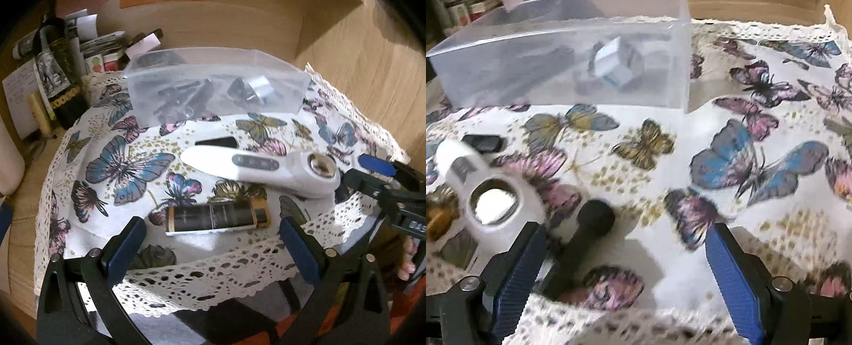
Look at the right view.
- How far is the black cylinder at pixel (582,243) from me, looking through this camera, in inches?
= 5.3
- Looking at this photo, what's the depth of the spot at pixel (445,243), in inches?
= 5.8
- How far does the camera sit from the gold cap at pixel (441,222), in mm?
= 152
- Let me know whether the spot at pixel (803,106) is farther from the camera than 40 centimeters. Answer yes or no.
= no
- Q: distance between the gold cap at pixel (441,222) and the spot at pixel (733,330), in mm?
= 182
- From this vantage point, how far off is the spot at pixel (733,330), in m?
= 0.104
